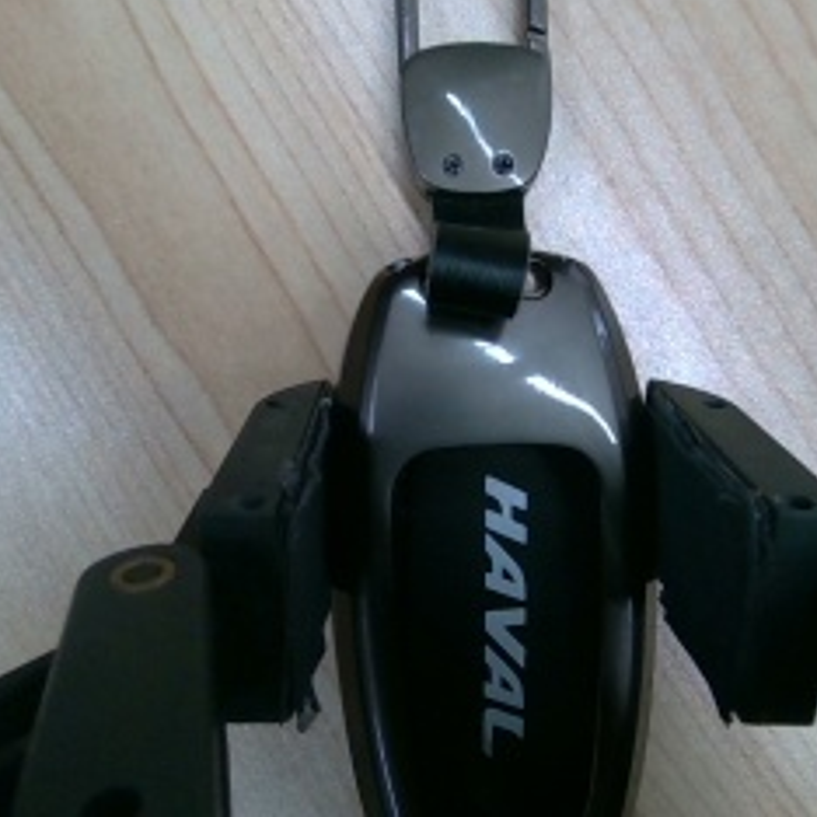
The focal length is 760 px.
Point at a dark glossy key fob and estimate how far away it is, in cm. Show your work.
Position in the image: (490, 602)
Opposite edges: (340, 541), (644, 532)
Span in the image = √((644 − 340)² + (541 − 532)²) = 304 px
Real span ≈ 3.4 cm
Depth = focal length × real span ÷ span in the image = 760 × 3.4 ÷ 304 = 8.5 cm
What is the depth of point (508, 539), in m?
0.08
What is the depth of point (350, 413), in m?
0.08
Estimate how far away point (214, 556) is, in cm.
6.9
